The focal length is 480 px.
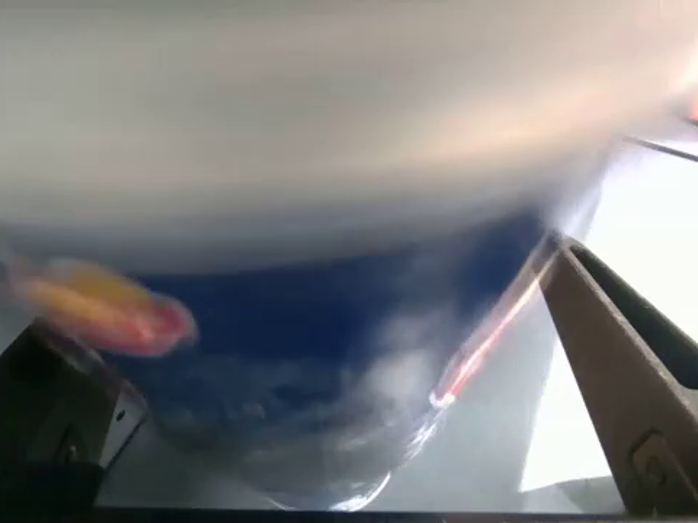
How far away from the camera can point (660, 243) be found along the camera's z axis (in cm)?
25.9

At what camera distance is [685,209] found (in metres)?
0.273

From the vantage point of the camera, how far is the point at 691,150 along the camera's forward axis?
0.984ft

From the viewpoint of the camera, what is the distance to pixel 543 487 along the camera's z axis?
0.619 feet

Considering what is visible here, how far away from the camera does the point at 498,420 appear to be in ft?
0.656

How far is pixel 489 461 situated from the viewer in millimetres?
192

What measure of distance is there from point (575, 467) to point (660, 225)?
0.145 meters

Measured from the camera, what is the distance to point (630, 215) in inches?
10.58

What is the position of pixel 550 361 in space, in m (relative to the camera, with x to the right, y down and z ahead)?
(0.088, 0.044, 0.216)

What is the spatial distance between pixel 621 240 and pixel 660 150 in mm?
82

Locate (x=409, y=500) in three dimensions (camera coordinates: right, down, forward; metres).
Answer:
(0.023, 0.092, 0.184)

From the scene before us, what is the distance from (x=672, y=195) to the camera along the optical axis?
0.279m

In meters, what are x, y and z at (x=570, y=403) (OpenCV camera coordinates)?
(0.092, 0.059, 0.206)

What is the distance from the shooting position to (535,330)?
0.224m
